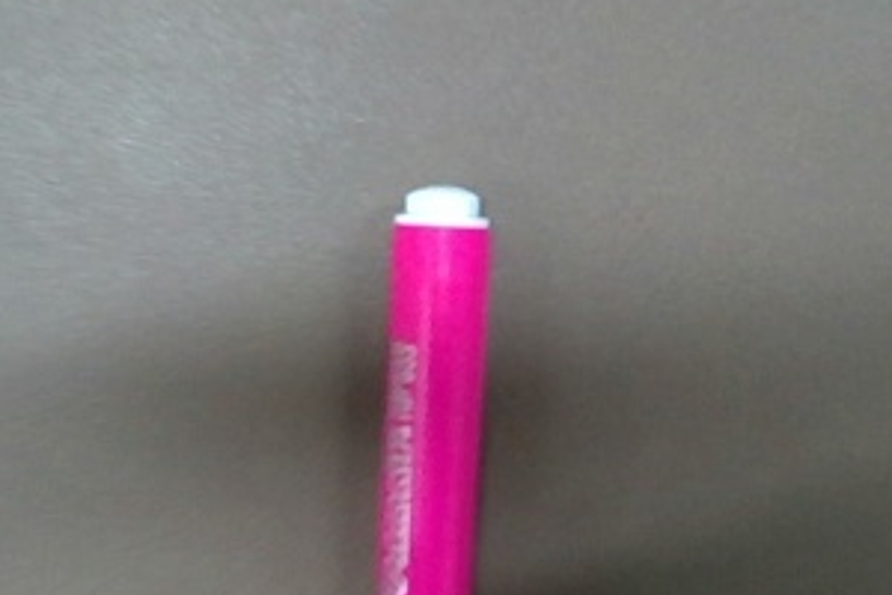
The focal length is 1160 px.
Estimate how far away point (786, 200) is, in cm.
19.2
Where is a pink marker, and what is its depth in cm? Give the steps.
Pixel: (429, 516)
Opposite edges: (376, 586), (471, 590)
Span in the image = √((471 - 376)² + (590 - 586)²) = 95 px
Real span ≈ 1.5 cm
Depth = focal length × real span / span in the image = 1160 × 1.5 / 95 = 18.3 cm
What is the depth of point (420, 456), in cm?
17.5
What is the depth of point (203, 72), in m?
0.185
